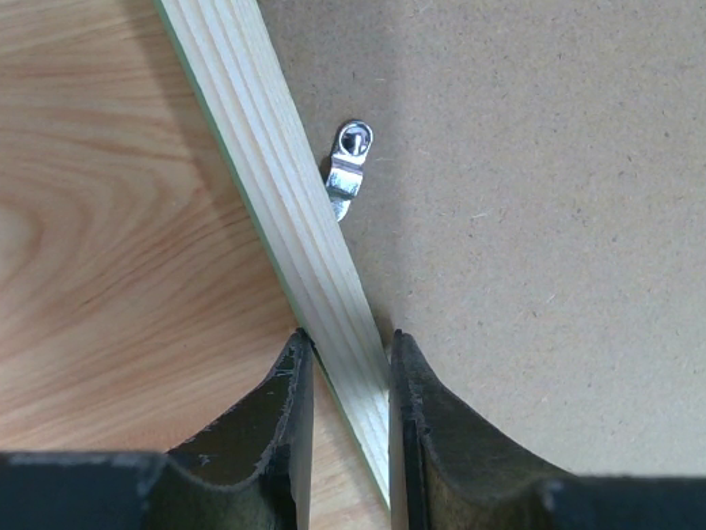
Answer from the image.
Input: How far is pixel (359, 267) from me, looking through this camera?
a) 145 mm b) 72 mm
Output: a
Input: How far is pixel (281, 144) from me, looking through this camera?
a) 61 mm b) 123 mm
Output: b
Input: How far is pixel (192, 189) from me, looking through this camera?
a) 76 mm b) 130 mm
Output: b
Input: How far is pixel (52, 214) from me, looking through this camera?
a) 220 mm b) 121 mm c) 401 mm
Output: b
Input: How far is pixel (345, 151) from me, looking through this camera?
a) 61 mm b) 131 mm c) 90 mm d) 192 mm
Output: b
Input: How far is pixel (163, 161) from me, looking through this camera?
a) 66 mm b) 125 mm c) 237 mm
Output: b
